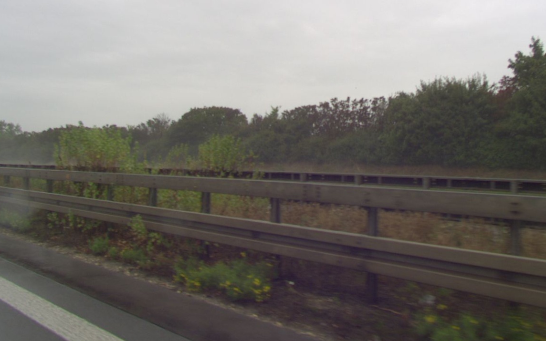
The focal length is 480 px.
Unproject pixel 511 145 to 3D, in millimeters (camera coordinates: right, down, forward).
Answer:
(13835, -1411, 26547)

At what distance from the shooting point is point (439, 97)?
29.4 metres

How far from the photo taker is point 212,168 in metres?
10.6

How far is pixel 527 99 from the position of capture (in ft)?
82.4

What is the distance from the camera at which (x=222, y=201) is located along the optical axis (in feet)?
27.9

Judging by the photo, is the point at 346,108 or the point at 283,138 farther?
the point at 283,138

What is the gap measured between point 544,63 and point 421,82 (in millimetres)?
7981

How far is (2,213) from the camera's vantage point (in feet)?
40.2

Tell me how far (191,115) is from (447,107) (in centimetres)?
2906

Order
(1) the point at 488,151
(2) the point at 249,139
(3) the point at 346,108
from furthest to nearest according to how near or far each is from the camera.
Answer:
(2) the point at 249,139 > (3) the point at 346,108 > (1) the point at 488,151

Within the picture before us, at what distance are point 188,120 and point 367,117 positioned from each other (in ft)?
68.4

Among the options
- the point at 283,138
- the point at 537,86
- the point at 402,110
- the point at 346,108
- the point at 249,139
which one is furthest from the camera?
the point at 249,139

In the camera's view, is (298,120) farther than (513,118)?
Yes

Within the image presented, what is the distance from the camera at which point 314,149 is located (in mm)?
37635

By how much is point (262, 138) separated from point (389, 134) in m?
13.1

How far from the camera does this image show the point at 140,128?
2405 inches

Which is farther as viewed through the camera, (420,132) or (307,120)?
(307,120)

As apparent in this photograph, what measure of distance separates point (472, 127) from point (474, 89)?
2.78m

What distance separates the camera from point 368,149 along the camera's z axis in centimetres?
3384

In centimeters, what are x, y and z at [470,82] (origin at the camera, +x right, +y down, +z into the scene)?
(1232, -533, 2862)

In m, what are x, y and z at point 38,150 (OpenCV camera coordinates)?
(-37.34, -3.20, 79.46)

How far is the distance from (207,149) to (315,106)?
30938 mm

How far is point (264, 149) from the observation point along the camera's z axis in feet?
136
